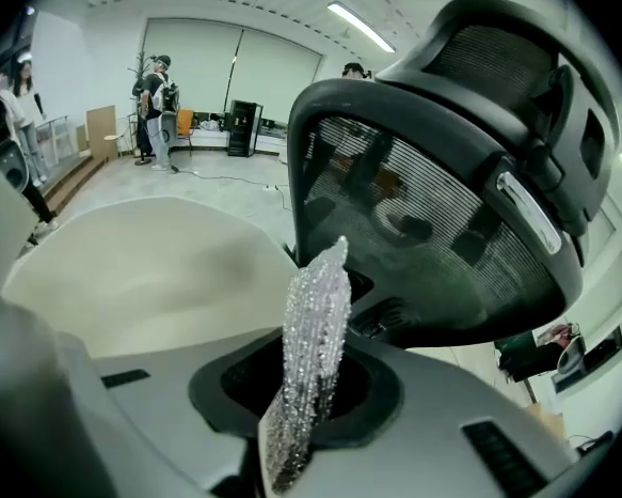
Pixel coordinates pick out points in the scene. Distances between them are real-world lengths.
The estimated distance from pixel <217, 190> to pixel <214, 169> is 0.73 m.
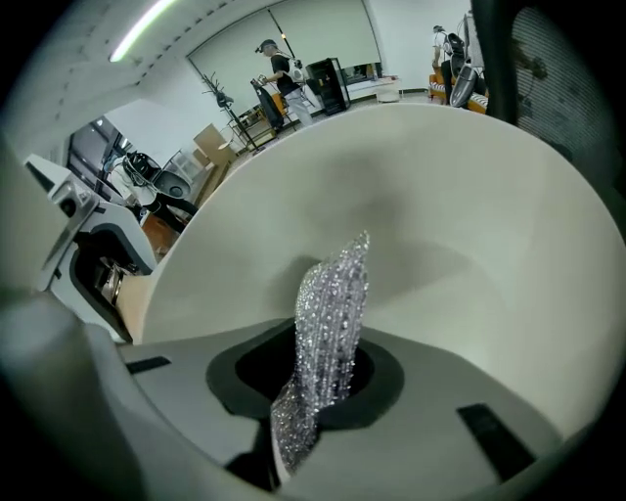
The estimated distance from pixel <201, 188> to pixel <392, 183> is 3.46 m.
